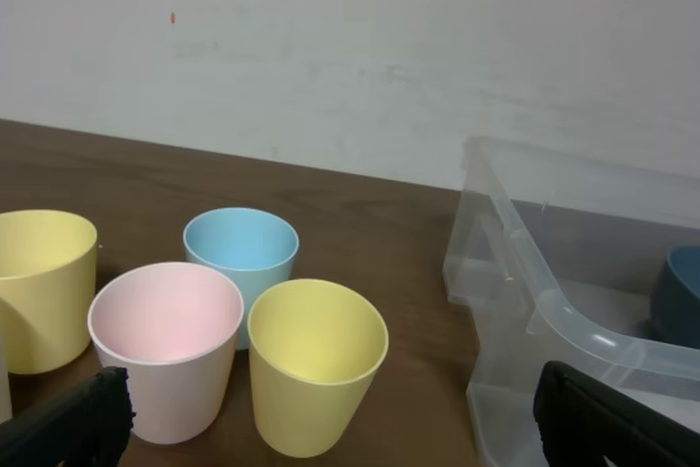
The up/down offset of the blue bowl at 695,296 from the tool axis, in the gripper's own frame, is 11.5 centimetres down.
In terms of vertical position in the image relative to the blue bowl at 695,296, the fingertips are further down.
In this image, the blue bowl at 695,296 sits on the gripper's right.
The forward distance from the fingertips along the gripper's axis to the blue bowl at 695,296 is 20.6 centimetres.
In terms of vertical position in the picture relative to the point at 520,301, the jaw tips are further down.
